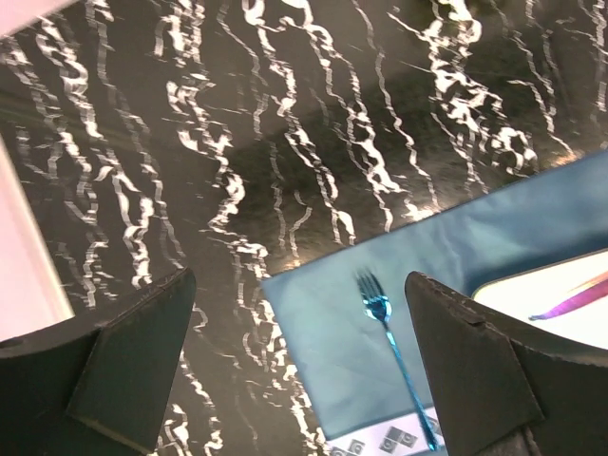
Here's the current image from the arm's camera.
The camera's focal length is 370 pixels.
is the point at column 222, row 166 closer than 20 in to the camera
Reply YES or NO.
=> YES
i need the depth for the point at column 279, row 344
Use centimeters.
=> Looks like 42 cm.
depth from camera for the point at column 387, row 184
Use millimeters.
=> Close to 388 mm.
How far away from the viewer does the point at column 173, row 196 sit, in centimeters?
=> Close to 42 cm.
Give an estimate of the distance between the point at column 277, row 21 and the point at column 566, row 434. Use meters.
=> Estimated: 0.42 m.
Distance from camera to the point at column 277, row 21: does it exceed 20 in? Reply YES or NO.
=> NO
